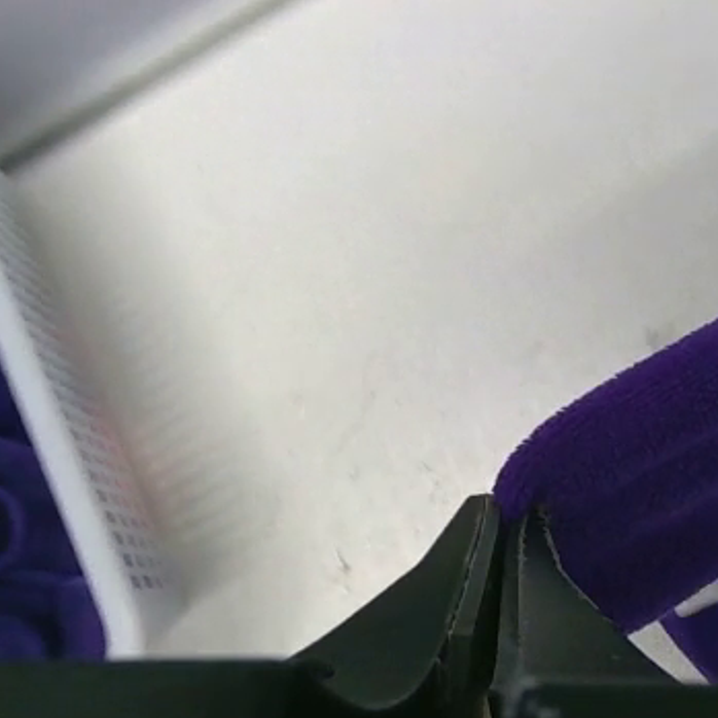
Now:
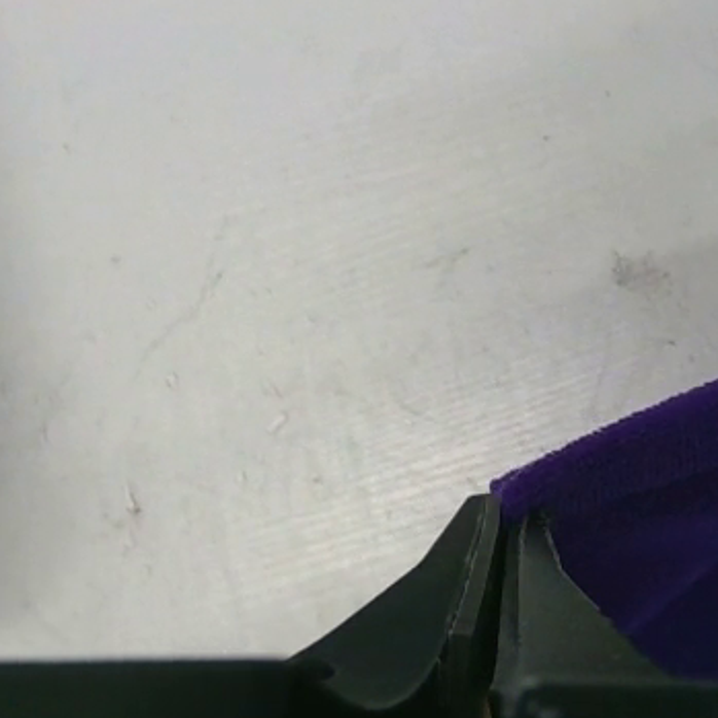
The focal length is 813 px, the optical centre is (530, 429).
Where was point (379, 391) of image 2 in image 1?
[499, 455]
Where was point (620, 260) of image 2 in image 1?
[650, 333]
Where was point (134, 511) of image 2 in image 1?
[344, 568]
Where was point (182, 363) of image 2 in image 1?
[358, 459]
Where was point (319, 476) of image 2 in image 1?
hidden
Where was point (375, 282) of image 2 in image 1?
[482, 380]
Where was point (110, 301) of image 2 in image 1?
[300, 425]
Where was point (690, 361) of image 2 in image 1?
hidden
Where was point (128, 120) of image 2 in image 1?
[289, 297]
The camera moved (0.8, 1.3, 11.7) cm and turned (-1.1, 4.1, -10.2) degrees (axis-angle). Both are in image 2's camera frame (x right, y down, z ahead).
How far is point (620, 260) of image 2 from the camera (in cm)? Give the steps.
Match in image 1: (650, 333)
Lens distortion: small
With the camera's turn undone = (650, 333) rotated by (1.1, -4.1, 10.2) degrees = (608, 336)
Disparity in y = 336 - 260 = 76 px
Pixels from centre = 336 - 429 = -93 px
Depth = (focal length * move down - pixels from centre * move ahead) / disparity = (813 * 1.3 - (-93) * 11.7) / 76 = (1056.9 - (-1088.1)) / 76 = 2145 / 76 = 28.2 cm
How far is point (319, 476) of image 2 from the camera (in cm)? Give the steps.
Match in image 1: hidden, so can't triangulate
Depth by eye ~ 28.2 cm
